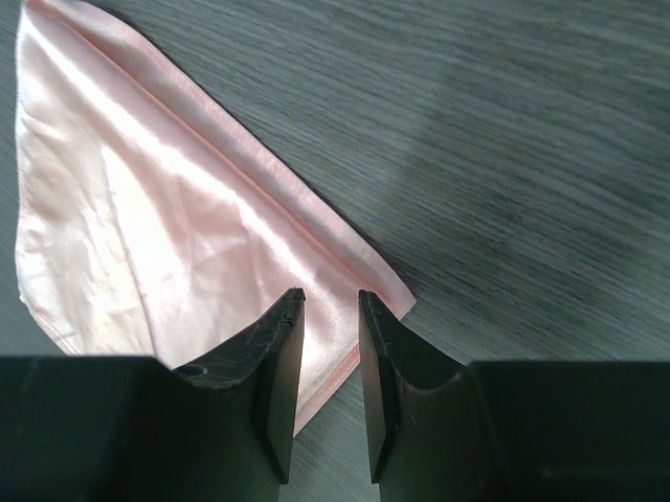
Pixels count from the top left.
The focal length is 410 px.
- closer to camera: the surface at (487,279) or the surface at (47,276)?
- Of the surface at (487,279) and the surface at (47,276), the lower depth value goes to the surface at (487,279).
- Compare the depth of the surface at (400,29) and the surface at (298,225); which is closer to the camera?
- Weighing the surface at (400,29) against the surface at (298,225) for camera distance, the nearer is the surface at (400,29).
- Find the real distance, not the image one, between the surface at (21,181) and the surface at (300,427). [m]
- In the real scene, the surface at (21,181) and the surface at (300,427) are separated by 0.245m, point to point.
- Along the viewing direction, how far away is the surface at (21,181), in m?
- The surface at (21,181) has a depth from the camera of 0.272m.
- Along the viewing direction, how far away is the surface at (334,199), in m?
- Relative to the camera, the surface at (334,199) sits at a depth of 0.167m.
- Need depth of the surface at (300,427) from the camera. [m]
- The camera sees the surface at (300,427) at a depth of 0.209m.
